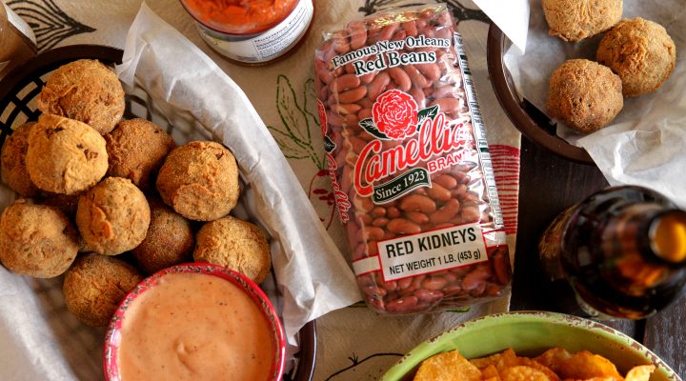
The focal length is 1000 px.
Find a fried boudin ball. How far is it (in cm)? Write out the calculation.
Pixel: (85, 94)
Edges: (46, 84), (123, 105)
Size in pixels = √((123 − 46)² + (105 − 84)²) = 80 px
True size ≈ 4.8 cm
Distance from the camera = focal length × true size / size in pixels = 1000 × 4.8 / 80 = 60.0 cm
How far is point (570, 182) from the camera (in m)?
0.67
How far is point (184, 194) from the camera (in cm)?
59.7
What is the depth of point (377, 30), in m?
0.64
